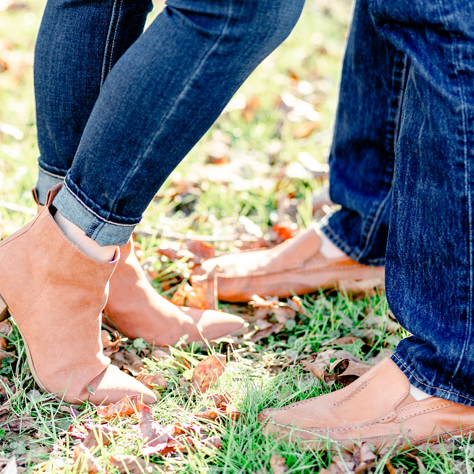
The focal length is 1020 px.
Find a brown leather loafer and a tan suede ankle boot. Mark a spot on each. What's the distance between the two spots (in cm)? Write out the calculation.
Brown leather loafer: at (386, 416), depth ≈ 109.2 cm
Tan suede ankle boot: at (52, 310), depth ≈ 111.7 cm
Offset across the image ≈ 37.6 cm
Depth offset = 111.7 - 109.2 = 2.5 cm
Total distance = √(offset across the image² + depth offset²) = √(37.6² + 2.5²) = 37.7 cm
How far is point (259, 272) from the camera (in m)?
1.369
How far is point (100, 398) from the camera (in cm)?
115.3
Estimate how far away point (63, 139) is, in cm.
116.2
